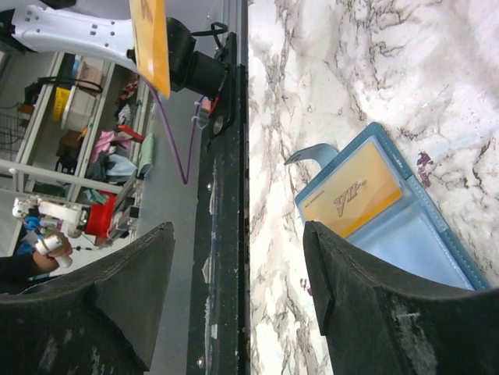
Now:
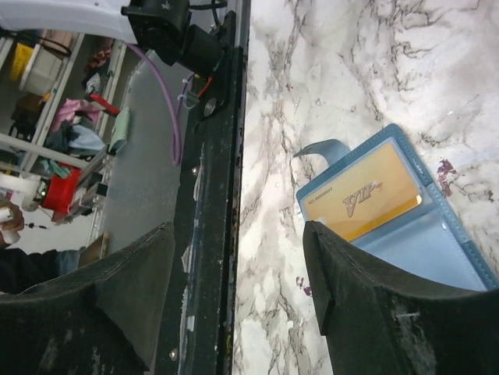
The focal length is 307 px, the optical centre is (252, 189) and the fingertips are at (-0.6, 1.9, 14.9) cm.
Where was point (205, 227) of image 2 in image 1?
[221, 239]
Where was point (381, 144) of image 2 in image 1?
[364, 143]
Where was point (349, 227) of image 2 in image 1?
[340, 226]
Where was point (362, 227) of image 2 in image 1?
[351, 225]
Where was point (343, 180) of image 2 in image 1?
[333, 181]
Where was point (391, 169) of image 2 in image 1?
[373, 166]
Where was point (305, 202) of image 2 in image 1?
[302, 206]
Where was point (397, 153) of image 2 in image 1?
[377, 150]
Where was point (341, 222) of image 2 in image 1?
[333, 222]
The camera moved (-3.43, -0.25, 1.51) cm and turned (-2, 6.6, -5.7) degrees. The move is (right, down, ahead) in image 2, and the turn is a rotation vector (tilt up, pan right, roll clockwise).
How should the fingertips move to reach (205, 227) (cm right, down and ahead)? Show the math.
In image 1: (221, 239)
Lens distortion: small
Without the rotation = (221, 239) rotated by (2, -6.6, 5.7) degrees = (181, 224)
Shift in x = 181 − 205 = -24 px
Pixels from centre = 181 − 252 = -71 px
Depth = (focal length × move right − pixels from centre × move ahead) / shift = (307 × (-3.43) − (-71) × 1.51) / (-24) = (-1053.01 − (-107.21)) / (-24) = -945.8 / (-24) = 39.4 cm
Right of the camera = (x − centre x) × depth / focal length = (205 − 252) × 39.4 / 307 = -6.0 cm
Down from the camera = (y − centre y) × depth / focal length = (227 − 189) × 39.4 / 307 = 4.9 cm
From the fingertips = (right, down, depth) − fingertips = (-6.0, 4.9, 39.4) − (-0.6, 1.9, 14.9) = (-5.4, 3.0, 24.5) cm
Is that point where the fingertips would close? no
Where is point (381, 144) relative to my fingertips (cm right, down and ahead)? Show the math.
In image 1: (364, 143)
Lens distortion: small
Without the rotation = (364, 143) rotated by (2, -6.6, 5.7) degrees = (330, 143)
Shift in x = 330 − 381 = -51 px
Pixels from centre = 330 − 252 = 78 px
Depth = (focal length × move right − pixels from centre × move ahead) / shift = (307 × (-3.43) − 78 × 1.51) / (-51) = (-1053.01 − 117.78) / (-51) = -1170.79 / (-51) = 23.0 cm
Right of the camera ≈ 9.8 cm
Down from the camera ≈ -3.4 cm
From the fingertips = (right, down, depth) − fingertips = (9.8, -3.4, 23.0) − (-0.6, 1.9, 14.9) = (10.4, -5.3, 8.1) cm
Is that point where the fingertips would close? no
